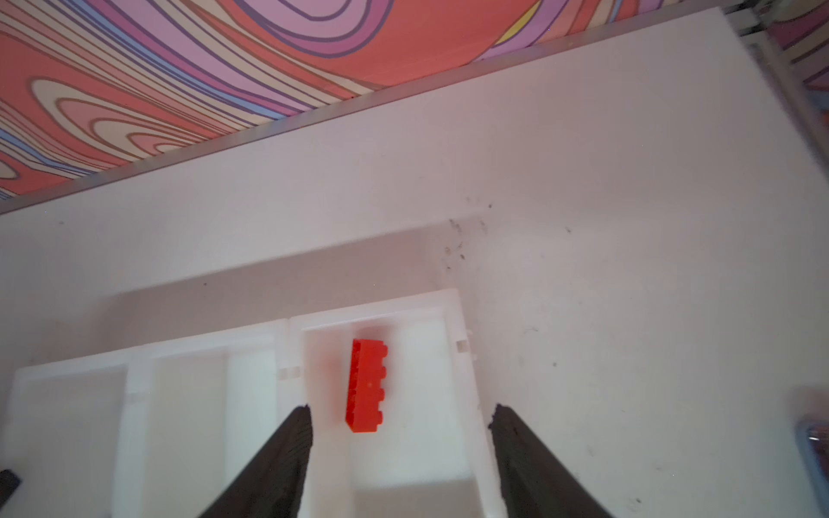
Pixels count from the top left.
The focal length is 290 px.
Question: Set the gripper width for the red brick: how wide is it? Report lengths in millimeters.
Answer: ~26 mm

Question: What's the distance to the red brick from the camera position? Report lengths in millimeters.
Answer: ~224 mm

